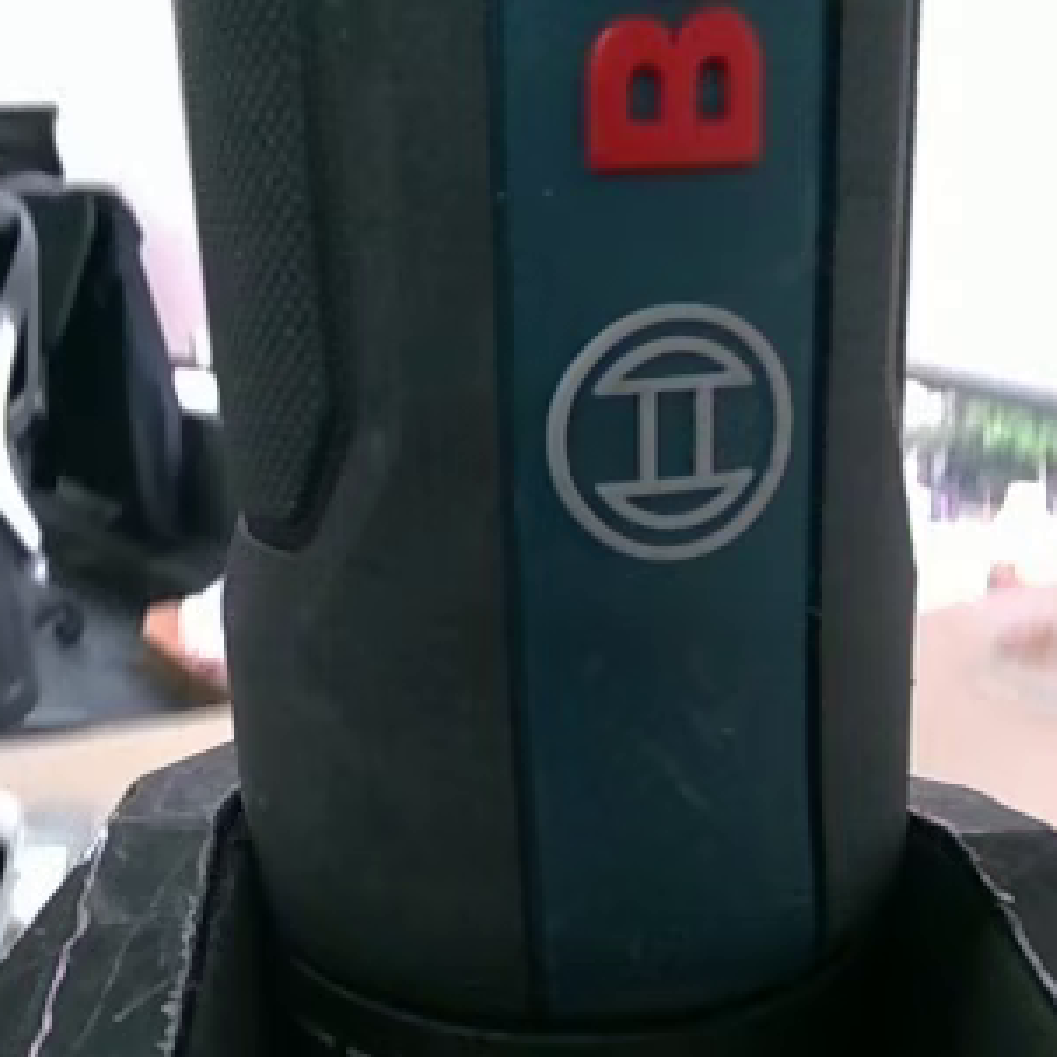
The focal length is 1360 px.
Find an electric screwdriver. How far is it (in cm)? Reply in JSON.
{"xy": [554, 75], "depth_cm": 5.7}
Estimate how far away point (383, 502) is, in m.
0.062
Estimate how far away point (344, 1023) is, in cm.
7.4
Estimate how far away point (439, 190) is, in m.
0.058
